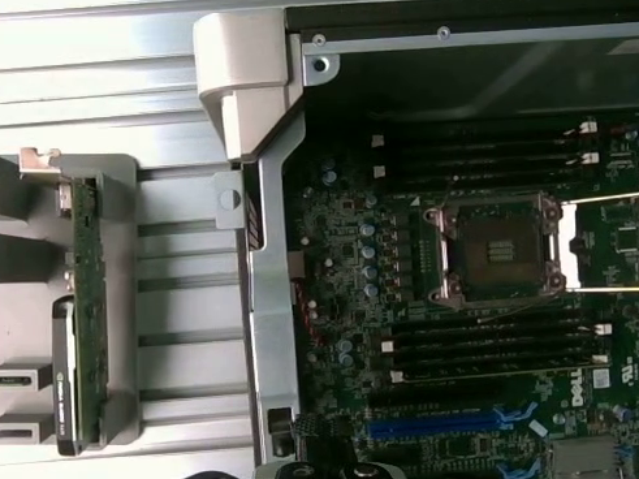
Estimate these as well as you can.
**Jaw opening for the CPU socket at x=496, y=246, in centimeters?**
approximately 8.5 centimeters

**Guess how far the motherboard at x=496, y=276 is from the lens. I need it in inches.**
approximately 13.8 inches

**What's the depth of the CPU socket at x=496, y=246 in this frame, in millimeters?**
approximately 352 millimeters

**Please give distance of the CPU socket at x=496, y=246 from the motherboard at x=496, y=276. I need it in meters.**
approximately 0.021 meters

